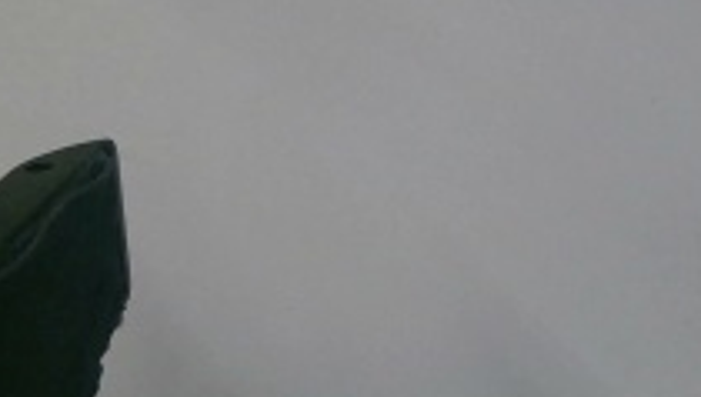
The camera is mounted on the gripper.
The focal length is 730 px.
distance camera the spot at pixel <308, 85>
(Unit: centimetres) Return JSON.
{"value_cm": 21.8}
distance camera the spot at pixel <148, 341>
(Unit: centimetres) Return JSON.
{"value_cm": 15.2}
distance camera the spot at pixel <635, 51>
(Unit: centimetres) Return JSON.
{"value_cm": 28.4}
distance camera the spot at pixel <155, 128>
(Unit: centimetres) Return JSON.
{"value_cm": 19.1}
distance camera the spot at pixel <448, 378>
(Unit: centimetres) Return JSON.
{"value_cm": 16.4}
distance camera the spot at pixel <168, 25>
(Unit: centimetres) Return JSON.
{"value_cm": 21.9}
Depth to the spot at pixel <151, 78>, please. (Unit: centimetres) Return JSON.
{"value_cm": 20.2}
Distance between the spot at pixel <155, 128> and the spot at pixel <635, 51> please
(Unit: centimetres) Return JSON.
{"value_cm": 19.4}
